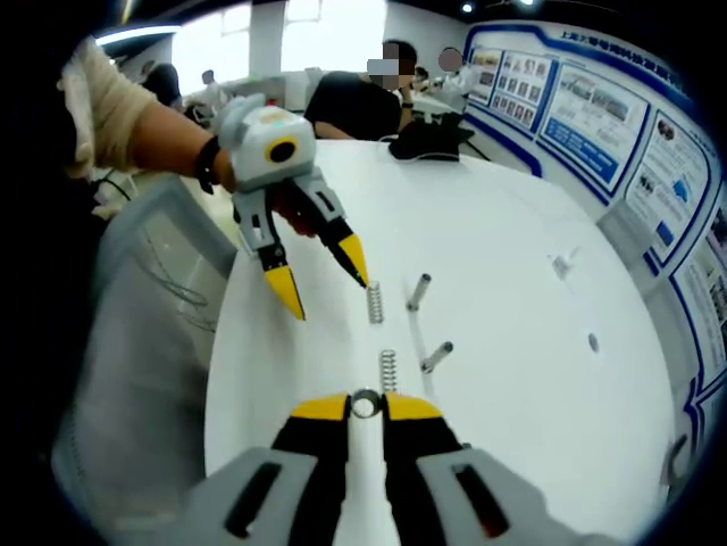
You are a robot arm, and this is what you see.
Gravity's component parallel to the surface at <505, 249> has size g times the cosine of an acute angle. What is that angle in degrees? Approx. 90°.
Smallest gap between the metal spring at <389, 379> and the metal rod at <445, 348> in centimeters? Approx. 2.7 cm.
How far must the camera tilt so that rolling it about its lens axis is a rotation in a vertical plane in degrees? Approx. 50°.
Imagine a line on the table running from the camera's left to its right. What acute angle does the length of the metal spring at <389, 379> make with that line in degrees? Approx. 90°.
